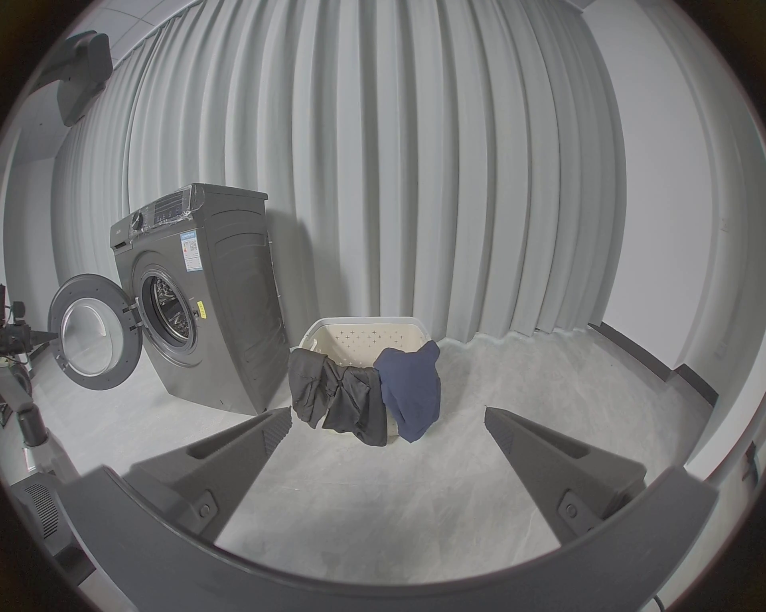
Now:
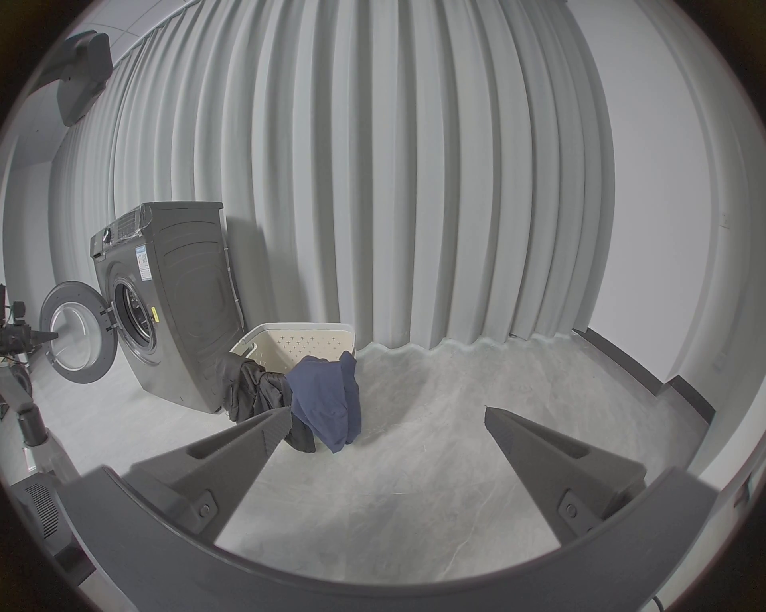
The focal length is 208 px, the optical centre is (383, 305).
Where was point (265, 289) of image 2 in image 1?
[304, 285]
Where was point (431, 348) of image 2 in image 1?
[467, 341]
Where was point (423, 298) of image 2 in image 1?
[462, 294]
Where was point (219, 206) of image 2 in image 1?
[264, 196]
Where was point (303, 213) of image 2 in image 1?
[350, 209]
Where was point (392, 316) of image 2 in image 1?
[433, 311]
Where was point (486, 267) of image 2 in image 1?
[519, 265]
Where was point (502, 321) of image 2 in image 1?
[530, 315]
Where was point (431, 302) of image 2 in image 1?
[470, 297]
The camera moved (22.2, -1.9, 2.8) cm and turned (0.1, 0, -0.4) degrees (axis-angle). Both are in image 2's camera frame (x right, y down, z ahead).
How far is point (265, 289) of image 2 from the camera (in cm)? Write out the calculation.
Match in image 1: (304, 285)
Lens distortion: too large to triangulate
Estimated depth ≈ 107.0 cm
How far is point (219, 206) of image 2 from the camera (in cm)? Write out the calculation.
Match in image 1: (264, 196)
Lens distortion: too large to triangulate
Estimated depth ≈ 70.4 cm
